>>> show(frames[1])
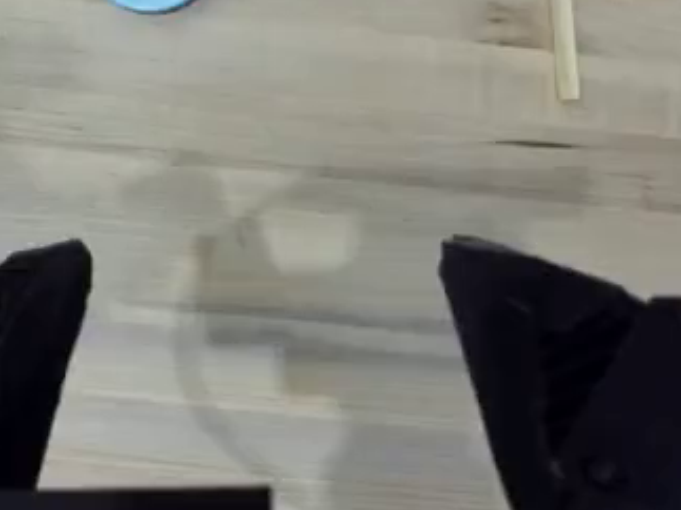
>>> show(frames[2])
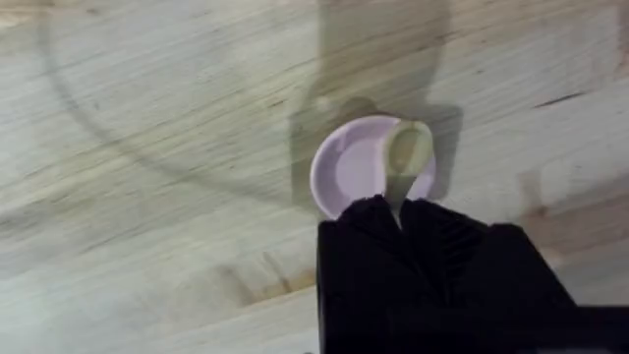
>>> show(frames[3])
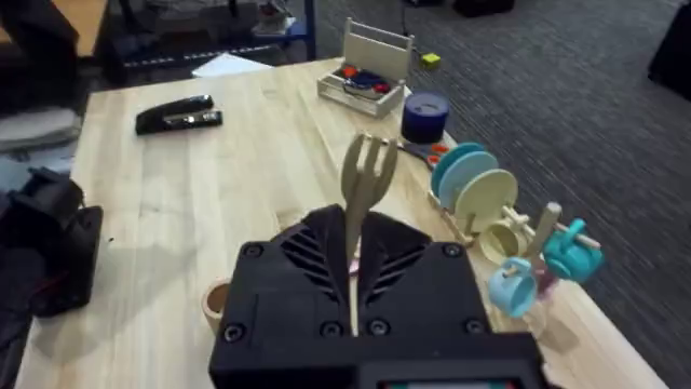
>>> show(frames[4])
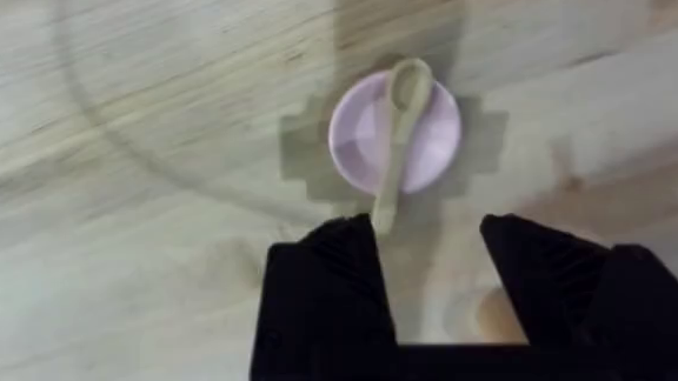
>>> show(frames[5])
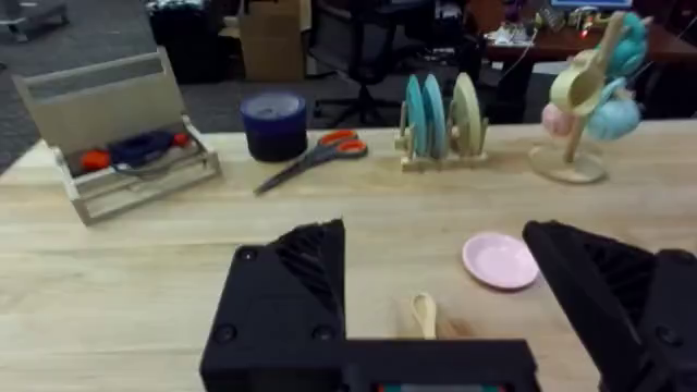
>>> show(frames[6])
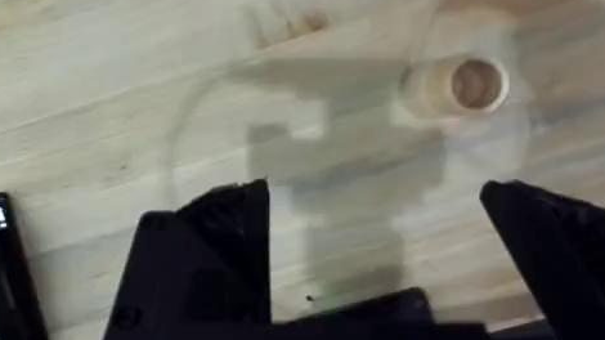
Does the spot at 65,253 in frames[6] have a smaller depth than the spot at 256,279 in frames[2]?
No
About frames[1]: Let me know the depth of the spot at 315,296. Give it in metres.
0.471 m
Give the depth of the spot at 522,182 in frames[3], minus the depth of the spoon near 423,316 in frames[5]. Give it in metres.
1.624 m
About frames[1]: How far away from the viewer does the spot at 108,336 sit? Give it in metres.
0.456 m
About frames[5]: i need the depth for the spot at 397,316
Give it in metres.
0.387 m
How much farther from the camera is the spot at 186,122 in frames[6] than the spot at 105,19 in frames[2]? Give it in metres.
0.297 m
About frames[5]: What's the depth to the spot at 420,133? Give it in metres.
0.534 m
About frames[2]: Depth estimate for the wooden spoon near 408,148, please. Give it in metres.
0.195 m
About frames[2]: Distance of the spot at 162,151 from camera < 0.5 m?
Yes
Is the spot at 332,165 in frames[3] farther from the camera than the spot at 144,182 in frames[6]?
Yes
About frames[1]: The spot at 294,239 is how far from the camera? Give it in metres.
0.468 m
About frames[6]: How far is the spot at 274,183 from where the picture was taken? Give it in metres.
0.490 m
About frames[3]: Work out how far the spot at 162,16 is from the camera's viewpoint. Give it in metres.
1.924 m
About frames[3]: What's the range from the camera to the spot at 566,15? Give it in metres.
3.563 m
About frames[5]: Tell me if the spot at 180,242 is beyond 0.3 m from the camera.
Yes
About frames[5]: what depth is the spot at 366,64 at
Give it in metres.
2.058 m
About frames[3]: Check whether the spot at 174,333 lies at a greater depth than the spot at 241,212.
No
